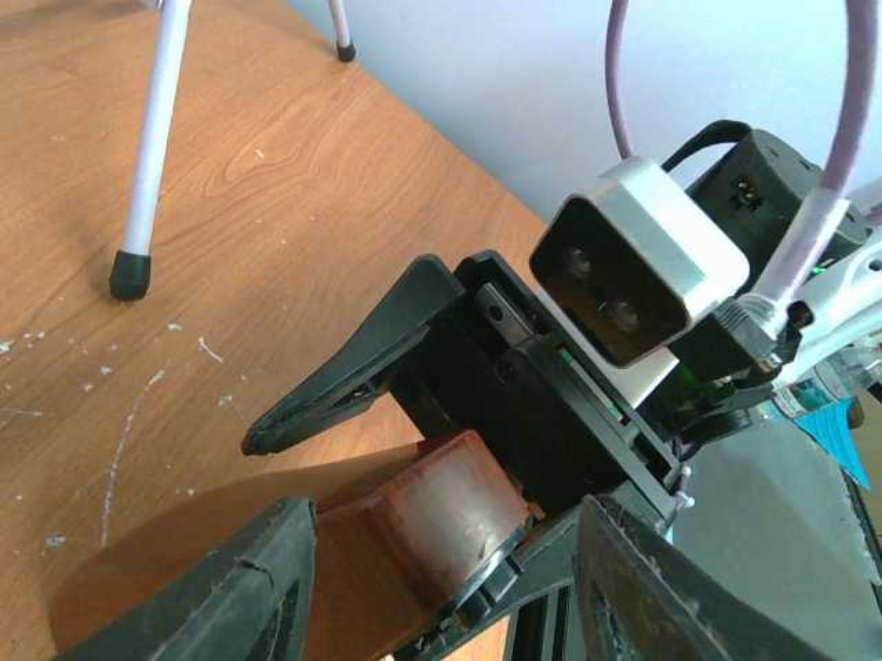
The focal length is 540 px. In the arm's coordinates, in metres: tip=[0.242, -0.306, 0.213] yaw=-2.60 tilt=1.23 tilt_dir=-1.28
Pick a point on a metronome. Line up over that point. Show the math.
Metronome: pixel (448, 507)
Going straight down, the gripper lands at: (408, 548)
Error right in the picture ≈ 0.007 m
Error up in the picture ≈ 0.008 m
Picture right, in the arm's axes = (cos(yaw), sin(yaw)) = (cos(-2.60), sin(-2.60)) = (-0.857, -0.516)
Picture up, in the arm's axes = (-sin(yaw), cos(yaw)) = (0.516, -0.857)
Move = error right * picture right + error up * picture up = 0.007 * (-0.857, -0.516) + 0.008 * (0.516, -0.857) = (-0.002, -0.010) m
New position = tip + move = (0.242, -0.306) + (-0.002, -0.010) = (0.240, -0.316) m
Length of the move = sqrt((-0.002)^2 + (-0.010)^2) = 0.010 m
Lined up before the move (within 0.02 m)? 0.010 < 0.02, so yes
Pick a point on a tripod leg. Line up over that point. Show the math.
Tripod leg: pixel (149, 152)
Going straight down, the gripper lands at: (408, 548)
Error right in the picture ≈ -0.097 m
Error up in the picture ≈ 0.219 m
Picture right, in the arm's axes = (cos(yaw), sin(yaw)) = (cos(-2.60), sin(-2.60)) = (-0.857, -0.516)
Picture up, in the arm's axes = (-sin(yaw), cos(yaw)) = (0.516, -0.857)
Move = error right * picture right + error up * picture up = -0.097 * (-0.857, -0.516) + 0.219 * (0.516, -0.857) = (0.196, -0.138) m
New position = tip + move = (0.242, -0.306) + (0.196, -0.138) = (0.438, -0.444) m
Length of the move = sqrt(0.196^2 + (-0.138)^2) = 0.240 m
Lined up before the move (within 0.02 m)? 0.240 >= 0.02, so no
